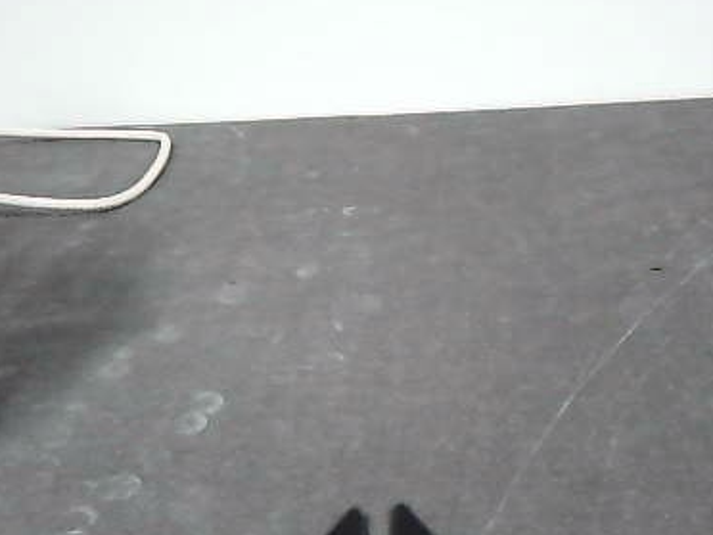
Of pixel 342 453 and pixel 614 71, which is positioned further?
pixel 614 71

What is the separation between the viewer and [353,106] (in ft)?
2.36

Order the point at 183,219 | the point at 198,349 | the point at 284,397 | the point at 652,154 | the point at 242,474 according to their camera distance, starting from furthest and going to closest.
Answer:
the point at 652,154, the point at 183,219, the point at 198,349, the point at 284,397, the point at 242,474

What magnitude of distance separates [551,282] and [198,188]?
27.0 cm

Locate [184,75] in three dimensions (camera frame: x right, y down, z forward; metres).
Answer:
(-0.139, -0.155, 0.717)

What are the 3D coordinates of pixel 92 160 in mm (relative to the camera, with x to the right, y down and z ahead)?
(-200, -81, 669)

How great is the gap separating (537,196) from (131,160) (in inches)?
12.12

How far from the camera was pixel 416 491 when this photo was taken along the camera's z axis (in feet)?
1.04

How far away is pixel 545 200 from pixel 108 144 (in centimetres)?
35.6

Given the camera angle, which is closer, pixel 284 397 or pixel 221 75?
pixel 284 397

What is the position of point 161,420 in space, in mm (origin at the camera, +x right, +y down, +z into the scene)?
(-83, 66, 368)

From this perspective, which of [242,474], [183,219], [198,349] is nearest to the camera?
[242,474]

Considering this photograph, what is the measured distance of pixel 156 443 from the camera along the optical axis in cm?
35.3

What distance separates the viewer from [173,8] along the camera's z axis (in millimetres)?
693

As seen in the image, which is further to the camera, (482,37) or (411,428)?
(482,37)

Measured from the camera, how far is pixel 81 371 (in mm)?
407

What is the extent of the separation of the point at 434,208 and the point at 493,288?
111 millimetres

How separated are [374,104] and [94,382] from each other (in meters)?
0.39

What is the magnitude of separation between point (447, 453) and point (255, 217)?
26.4cm

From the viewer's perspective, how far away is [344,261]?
1.613 feet

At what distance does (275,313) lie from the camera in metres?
0.45

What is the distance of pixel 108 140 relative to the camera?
0.71 m

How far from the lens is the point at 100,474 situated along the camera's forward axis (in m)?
0.34
